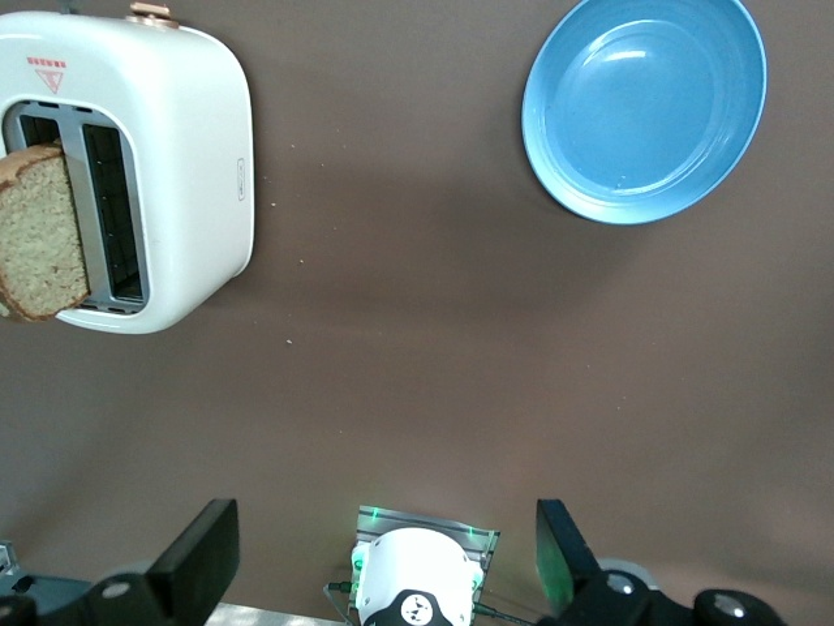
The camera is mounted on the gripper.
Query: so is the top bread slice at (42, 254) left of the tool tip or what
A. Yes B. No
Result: A.
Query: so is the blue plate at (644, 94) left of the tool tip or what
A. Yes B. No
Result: B.
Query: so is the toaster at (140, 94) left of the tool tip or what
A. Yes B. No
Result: A.
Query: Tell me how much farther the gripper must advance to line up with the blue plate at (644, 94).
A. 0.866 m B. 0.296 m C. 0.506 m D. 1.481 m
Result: B.
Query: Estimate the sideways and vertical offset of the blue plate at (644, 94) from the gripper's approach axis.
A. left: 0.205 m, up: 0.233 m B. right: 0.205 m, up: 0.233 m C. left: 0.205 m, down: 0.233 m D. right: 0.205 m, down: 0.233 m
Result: B.
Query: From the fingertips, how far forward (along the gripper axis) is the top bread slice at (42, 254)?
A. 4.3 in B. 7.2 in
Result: B.
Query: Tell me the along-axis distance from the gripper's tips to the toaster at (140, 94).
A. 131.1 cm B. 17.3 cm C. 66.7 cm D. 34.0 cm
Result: B.
